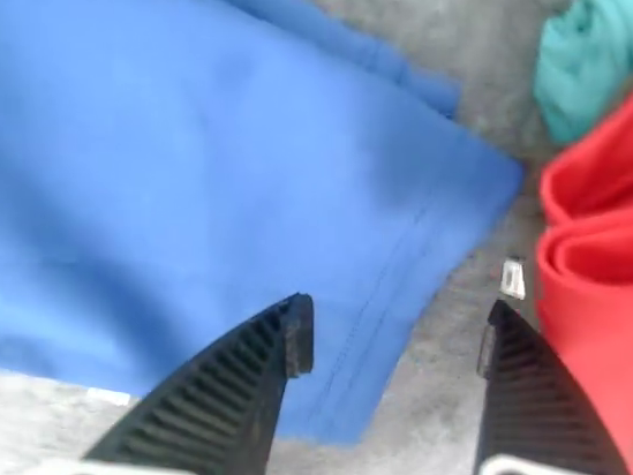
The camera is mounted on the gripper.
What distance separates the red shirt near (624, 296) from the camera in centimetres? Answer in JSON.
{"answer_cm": 8.8}
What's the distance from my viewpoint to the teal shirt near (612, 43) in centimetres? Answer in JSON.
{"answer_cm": 12.3}
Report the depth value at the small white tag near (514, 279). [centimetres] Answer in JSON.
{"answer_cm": 18.8}
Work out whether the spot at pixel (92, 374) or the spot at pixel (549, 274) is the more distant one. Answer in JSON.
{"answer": "spot at pixel (92, 374)"}
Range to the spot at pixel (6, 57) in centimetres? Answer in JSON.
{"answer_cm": 15.8}
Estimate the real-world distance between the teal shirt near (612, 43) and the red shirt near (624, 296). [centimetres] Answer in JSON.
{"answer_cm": 6.9}
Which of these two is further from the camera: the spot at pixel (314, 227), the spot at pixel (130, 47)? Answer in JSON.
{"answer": "spot at pixel (314, 227)"}
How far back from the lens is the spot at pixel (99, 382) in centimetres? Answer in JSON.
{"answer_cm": 22.9}
